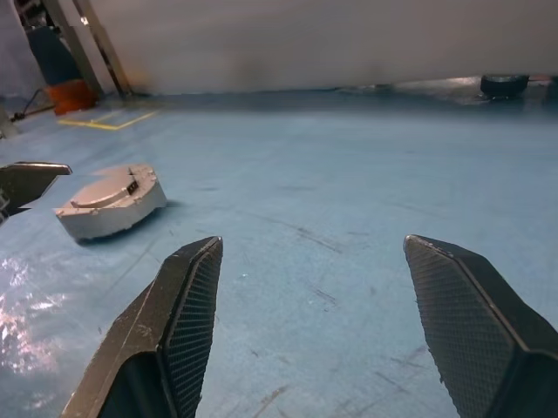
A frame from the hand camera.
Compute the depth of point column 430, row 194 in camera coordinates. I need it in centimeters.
About 27.8 centimeters.
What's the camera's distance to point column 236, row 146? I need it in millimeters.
About 459 millimeters.
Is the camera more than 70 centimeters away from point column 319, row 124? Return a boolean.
False
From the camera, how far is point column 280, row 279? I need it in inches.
About 9.0 inches.
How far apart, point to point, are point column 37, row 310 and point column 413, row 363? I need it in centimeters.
About 25.3 centimeters.
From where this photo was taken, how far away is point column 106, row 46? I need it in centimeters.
About 93.4 centimeters.
